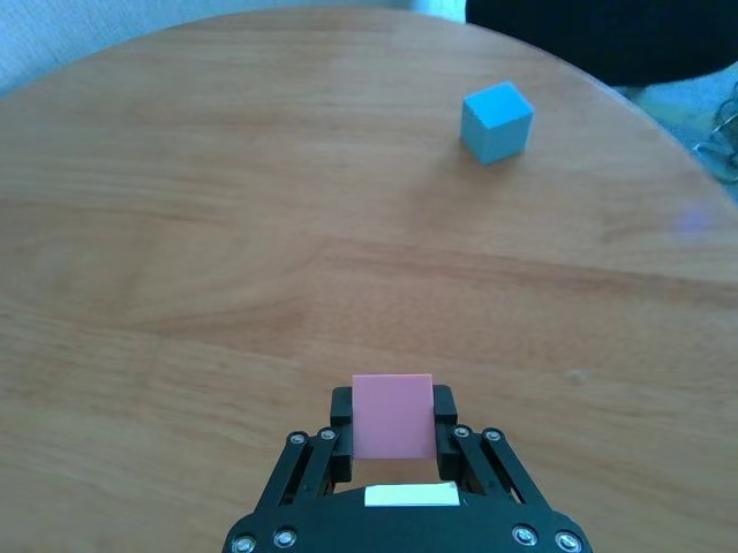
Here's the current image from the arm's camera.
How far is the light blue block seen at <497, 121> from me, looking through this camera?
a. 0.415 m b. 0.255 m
b
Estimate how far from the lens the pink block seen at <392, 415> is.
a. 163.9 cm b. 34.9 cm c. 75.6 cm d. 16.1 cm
d
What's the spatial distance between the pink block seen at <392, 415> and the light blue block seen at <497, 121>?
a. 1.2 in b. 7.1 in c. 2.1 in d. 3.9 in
b
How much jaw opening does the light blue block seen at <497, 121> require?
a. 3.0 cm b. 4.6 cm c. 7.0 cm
b
